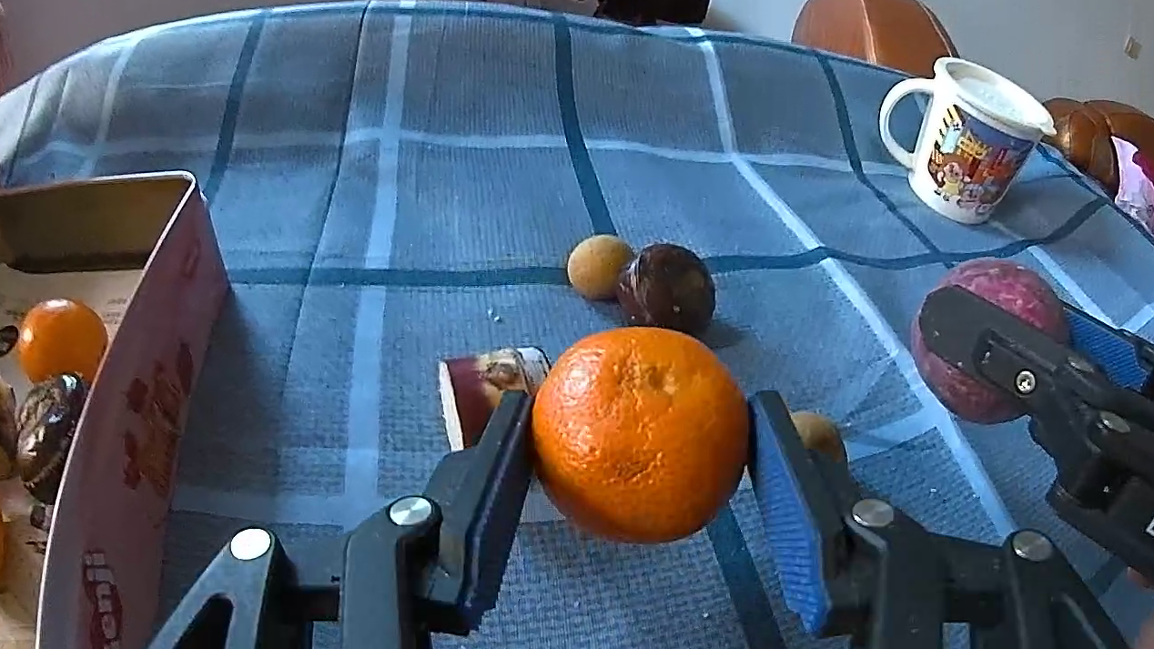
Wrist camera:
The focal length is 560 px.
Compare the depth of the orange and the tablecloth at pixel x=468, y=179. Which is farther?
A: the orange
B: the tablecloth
B

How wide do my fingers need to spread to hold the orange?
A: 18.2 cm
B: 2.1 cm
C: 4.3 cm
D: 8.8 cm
C

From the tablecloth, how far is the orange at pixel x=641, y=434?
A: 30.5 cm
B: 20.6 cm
B

